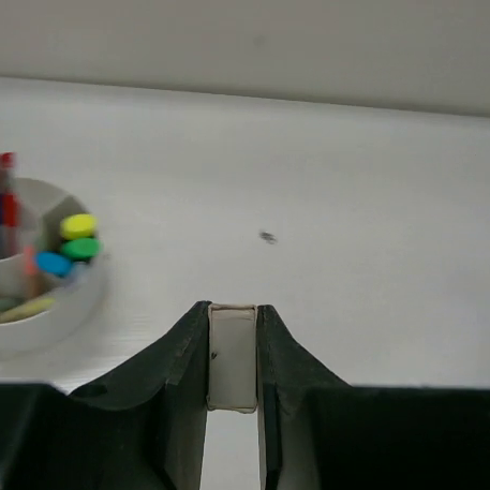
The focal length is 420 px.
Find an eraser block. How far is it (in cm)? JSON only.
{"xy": [231, 370], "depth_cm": 12.4}
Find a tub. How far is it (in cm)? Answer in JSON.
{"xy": [28, 327], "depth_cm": 34.0}
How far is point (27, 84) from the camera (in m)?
0.576
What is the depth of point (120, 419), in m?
0.046
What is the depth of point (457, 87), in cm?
73.0
